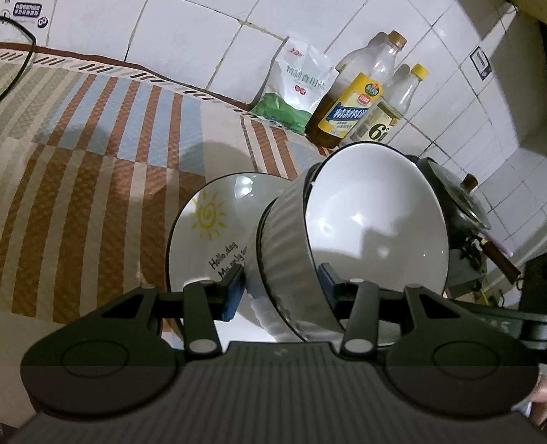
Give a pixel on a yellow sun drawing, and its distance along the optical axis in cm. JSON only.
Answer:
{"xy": [212, 230], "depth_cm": 20.1}

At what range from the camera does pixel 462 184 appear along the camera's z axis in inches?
21.27

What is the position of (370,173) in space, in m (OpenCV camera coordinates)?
(0.067, -0.033, 0.172)

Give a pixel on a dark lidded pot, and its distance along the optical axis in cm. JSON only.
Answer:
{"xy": [457, 198], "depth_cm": 48.6}

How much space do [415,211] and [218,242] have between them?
0.148 metres

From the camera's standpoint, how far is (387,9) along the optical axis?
31.3 cm

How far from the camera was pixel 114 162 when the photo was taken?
0.705 ft

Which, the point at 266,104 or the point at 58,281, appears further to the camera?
the point at 266,104

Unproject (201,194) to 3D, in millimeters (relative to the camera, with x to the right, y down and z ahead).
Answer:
(-53, -20, 189)

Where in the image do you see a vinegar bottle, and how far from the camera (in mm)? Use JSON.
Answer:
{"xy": [383, 120], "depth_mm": 453}

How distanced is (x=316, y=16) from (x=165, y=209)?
36.5 cm

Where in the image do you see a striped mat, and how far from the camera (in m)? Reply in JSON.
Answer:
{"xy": [80, 159], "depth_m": 0.194}

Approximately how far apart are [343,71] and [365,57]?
0.050m

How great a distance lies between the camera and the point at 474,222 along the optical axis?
1.551 ft

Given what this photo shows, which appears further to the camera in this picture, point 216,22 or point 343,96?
point 343,96

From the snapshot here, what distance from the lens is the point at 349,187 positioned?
17.9cm

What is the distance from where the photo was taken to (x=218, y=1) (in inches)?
10.75

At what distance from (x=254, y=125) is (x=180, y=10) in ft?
0.719

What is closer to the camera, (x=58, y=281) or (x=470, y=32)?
(x=58, y=281)

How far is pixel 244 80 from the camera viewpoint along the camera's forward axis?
0.399 metres

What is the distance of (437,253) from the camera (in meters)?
0.156

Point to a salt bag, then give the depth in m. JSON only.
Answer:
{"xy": [294, 88], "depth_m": 0.393}

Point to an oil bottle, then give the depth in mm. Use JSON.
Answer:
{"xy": [351, 109], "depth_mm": 418}
